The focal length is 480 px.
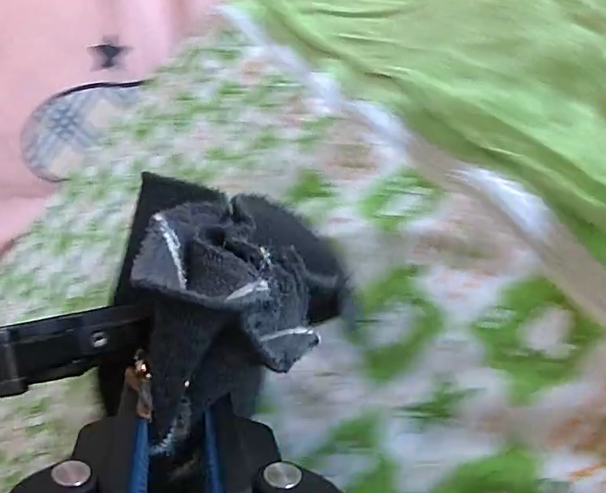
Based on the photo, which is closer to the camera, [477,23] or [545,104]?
[545,104]

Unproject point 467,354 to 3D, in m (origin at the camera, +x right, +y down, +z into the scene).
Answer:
(0.049, 0.030, 0.133)

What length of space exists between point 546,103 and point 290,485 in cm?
15.8

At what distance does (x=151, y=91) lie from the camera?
441 millimetres

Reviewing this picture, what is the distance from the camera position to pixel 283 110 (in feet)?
1.005

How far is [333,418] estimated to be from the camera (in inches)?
6.03

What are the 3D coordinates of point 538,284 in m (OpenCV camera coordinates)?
(0.070, 0.010, 0.129)

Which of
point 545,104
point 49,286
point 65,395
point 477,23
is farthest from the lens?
point 49,286

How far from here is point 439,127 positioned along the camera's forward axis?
0.634 ft

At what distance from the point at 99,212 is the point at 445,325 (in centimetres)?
37.1

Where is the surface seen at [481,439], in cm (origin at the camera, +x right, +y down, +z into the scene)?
(4.8, 4.7, 11.1)

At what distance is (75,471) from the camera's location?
7.0cm

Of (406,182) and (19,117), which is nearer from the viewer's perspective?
(406,182)

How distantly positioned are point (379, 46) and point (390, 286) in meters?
0.162

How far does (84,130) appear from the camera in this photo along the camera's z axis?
0.489 m

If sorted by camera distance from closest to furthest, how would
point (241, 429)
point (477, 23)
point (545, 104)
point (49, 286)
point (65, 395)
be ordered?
1. point (241, 429)
2. point (545, 104)
3. point (477, 23)
4. point (65, 395)
5. point (49, 286)

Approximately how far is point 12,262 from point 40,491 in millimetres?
527

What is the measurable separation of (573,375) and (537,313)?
24mm

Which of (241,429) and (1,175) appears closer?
(241,429)

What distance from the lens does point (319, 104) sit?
0.278m

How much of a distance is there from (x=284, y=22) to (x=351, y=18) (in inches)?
2.65

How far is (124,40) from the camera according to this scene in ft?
1.506

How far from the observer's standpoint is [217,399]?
0.106m
